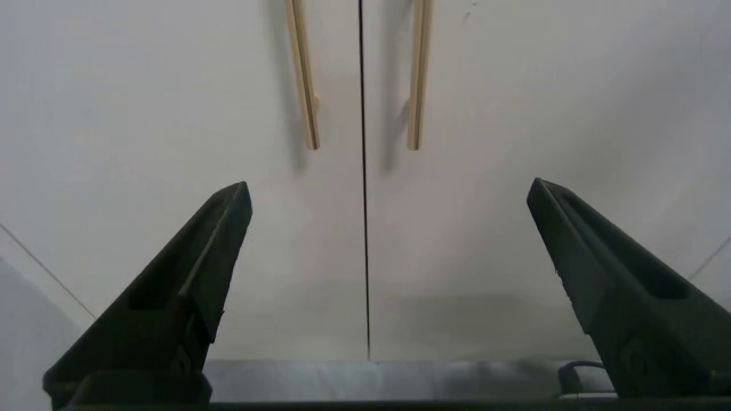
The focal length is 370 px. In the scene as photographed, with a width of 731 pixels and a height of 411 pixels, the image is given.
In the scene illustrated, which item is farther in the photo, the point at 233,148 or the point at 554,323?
the point at 554,323

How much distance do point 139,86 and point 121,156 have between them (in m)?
0.076

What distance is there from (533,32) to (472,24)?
0.044 metres

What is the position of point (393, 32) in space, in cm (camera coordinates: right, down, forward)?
(1.9, -12.0, 25.2)

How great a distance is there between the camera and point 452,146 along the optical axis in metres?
0.320

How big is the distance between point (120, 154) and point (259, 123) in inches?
4.98

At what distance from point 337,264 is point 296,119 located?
191mm

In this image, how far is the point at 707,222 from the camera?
0.396m

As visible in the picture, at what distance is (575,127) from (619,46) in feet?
0.221

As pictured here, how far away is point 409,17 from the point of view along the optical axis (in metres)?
0.245

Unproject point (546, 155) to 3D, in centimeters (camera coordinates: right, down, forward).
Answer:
(16.1, -4.8, 32.9)

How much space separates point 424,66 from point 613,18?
0.434 feet

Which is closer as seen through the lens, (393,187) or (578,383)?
(393,187)

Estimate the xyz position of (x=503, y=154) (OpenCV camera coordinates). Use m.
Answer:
(0.121, -0.048, 0.328)

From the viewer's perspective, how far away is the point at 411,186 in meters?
0.351

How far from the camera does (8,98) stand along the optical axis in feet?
0.902

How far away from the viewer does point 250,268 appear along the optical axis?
0.431 meters

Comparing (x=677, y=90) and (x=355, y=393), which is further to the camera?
(x=355, y=393)

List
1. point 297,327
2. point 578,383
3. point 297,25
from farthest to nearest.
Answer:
1. point 578,383
2. point 297,327
3. point 297,25

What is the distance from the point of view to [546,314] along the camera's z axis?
0.525m

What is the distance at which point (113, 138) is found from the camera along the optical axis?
302 mm

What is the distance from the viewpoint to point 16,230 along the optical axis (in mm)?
370

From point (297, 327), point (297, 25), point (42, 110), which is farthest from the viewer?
point (297, 327)
